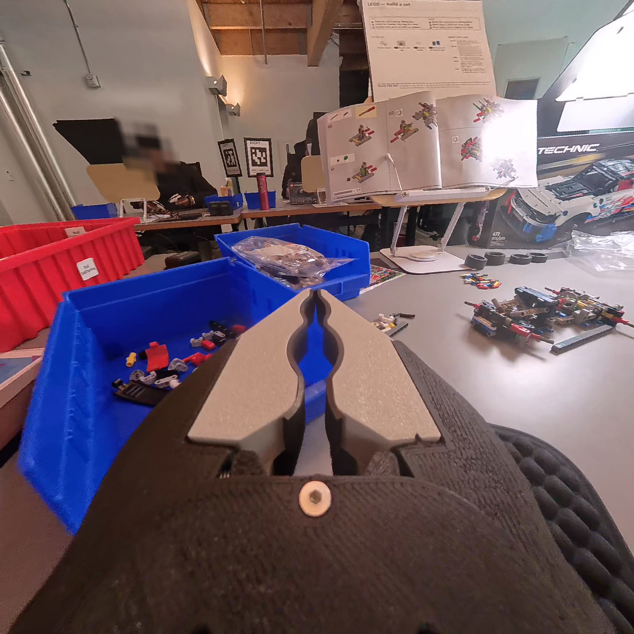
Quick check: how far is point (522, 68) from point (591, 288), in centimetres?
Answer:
546.3 centimetres
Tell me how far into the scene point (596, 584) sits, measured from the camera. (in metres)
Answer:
0.141 metres
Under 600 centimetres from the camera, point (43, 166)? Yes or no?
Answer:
Yes
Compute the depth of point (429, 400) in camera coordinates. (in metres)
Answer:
0.074 metres
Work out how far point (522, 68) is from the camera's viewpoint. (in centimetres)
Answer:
384.9 centimetres
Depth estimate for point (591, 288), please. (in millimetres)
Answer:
502 millimetres
